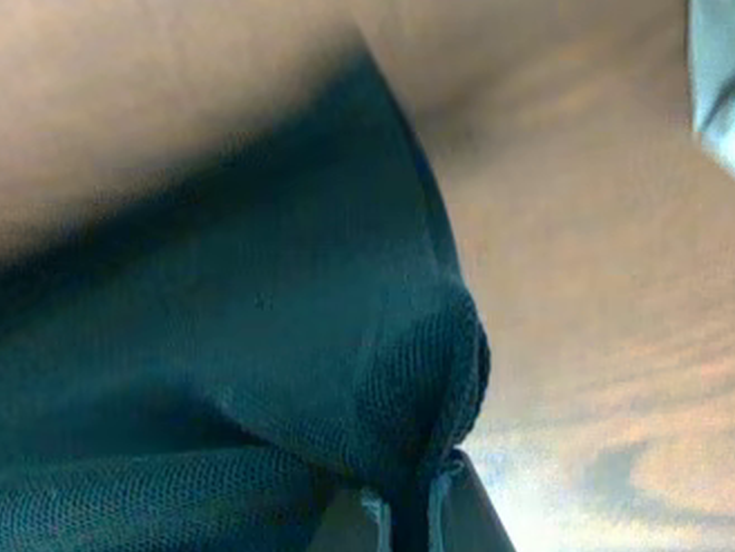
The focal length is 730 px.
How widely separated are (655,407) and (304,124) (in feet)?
0.833

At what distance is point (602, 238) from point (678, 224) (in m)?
0.040

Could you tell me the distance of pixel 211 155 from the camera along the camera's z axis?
44.8 cm

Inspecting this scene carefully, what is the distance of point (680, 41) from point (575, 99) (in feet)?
0.215

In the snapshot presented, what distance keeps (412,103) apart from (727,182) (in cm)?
17.9

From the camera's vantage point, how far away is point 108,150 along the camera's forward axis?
0.466 metres

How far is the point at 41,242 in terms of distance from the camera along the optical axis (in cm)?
47.0

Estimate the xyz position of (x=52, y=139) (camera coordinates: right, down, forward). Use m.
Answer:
(-0.203, -0.089, 0.477)

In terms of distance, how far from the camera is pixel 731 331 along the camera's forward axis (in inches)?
14.36

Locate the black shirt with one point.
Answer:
(146, 360)

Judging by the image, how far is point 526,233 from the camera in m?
0.396

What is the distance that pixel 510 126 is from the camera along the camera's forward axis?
40.5cm

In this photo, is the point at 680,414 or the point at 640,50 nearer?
the point at 680,414

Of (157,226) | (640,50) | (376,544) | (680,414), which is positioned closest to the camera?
(376,544)

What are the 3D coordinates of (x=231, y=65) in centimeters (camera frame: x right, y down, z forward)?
(-8.4, -13.1, 45.2)

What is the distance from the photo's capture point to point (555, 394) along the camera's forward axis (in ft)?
1.257

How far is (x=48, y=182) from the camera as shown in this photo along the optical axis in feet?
1.555

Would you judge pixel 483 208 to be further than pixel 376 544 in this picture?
Yes
